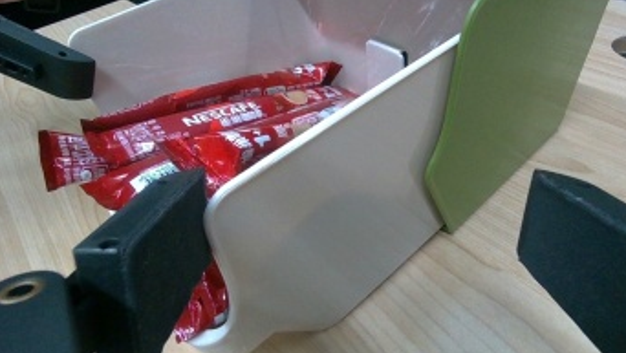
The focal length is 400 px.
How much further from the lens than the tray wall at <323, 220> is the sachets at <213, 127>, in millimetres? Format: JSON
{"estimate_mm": 67}
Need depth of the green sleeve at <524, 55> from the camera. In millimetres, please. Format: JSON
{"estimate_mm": 158}
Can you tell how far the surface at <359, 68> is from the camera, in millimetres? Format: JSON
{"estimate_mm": 228}
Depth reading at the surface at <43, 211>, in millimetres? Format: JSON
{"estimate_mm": 261}
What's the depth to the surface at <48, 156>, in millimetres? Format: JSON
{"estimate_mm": 168}
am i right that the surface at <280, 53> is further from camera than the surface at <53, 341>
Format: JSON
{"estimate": true}
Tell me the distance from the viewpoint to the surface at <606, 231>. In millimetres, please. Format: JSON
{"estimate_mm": 69}
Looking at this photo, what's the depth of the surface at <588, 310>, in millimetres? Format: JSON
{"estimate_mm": 74}
